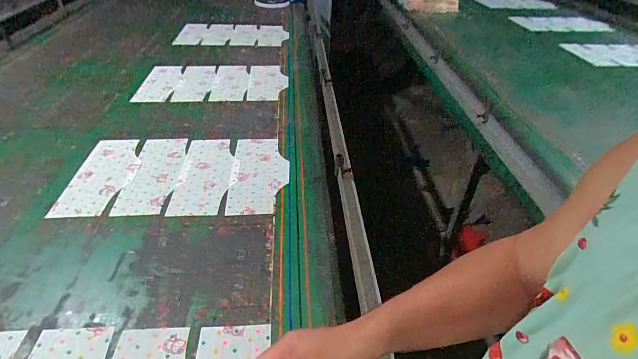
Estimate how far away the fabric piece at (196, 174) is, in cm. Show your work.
Edge pixels: (219, 139), (191, 216)
Actual span ≈ 19.6 cm
Span in pixels = sqrt((219 - 191)^2 + (216 - 139)^2) = 82 px
Focal length ≈ 350 px
Distance = focal length * actual span / span in pixels = 350 * 19.6 / 82 = 83.7 cm
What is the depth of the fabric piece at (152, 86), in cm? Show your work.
Edge pixels: (129, 101), (181, 66)
Actual span ≈ 21.8 cm
Span in pixels = sqrt((181 - 129)^2 + (101 - 66)^2) = 63 px
Distance = focal length * actual span / span in pixels = 350 * 21.8 / 63 = 121.1 cm
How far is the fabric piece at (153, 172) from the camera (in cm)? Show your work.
Edge pixels: (109, 215), (187, 139)
Actual span ≈ 25.9 cm
Span in pixels = sqrt((187 - 109)^2 + (215 - 139)^2) = 109 px
Distance = focal length * actual span / span in pixels = 350 * 25.9 / 109 = 83.2 cm
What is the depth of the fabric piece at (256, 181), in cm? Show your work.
Edge pixels: (256, 139), (256, 214)
Actual span ≈ 18.1 cm
Span in pixels = 214 - 139 = 75 px
Distance = focal length * actual span / span in pixels = 350 * 18.1 / 75 = 84.5 cm
